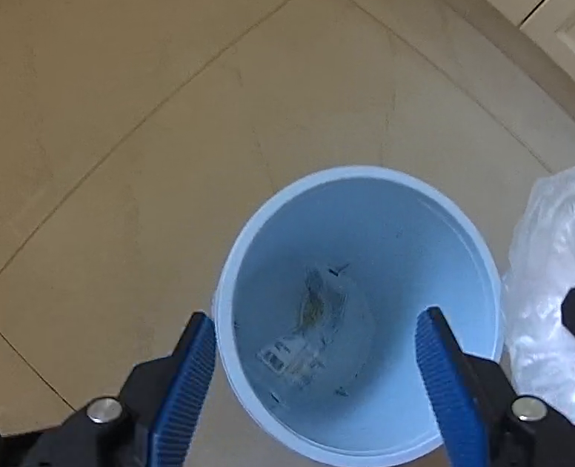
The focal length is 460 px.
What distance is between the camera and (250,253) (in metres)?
0.366

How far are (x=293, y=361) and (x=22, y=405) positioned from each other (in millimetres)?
366

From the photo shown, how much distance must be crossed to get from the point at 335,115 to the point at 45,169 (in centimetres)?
43.8

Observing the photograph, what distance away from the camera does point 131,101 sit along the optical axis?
0.623 metres

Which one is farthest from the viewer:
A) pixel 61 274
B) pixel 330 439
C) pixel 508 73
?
pixel 508 73

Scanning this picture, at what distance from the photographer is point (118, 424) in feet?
0.249

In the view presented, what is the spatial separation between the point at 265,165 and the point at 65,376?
399 mm

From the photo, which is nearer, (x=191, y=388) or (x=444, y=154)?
(x=191, y=388)

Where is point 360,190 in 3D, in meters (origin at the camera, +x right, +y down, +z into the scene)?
(0.062, -0.037, 0.384)

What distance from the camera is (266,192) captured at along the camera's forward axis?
24.74 inches

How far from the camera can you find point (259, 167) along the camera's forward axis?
636mm

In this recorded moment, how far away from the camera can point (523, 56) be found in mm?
754

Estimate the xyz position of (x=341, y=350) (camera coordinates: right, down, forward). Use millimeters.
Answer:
(66, 148, 561)

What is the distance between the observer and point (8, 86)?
59.0 cm

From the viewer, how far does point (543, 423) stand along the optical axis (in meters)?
0.070

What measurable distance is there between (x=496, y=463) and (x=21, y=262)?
0.617 metres

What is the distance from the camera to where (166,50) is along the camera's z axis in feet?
2.145

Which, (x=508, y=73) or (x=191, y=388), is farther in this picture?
(x=508, y=73)

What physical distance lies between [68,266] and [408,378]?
0.440 meters

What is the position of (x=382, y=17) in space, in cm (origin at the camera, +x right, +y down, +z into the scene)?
(16.9, -38.9, 74.8)

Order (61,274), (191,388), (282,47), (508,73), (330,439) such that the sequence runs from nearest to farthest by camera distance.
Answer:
(191,388) → (330,439) → (61,274) → (282,47) → (508,73)

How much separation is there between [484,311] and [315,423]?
20.4cm
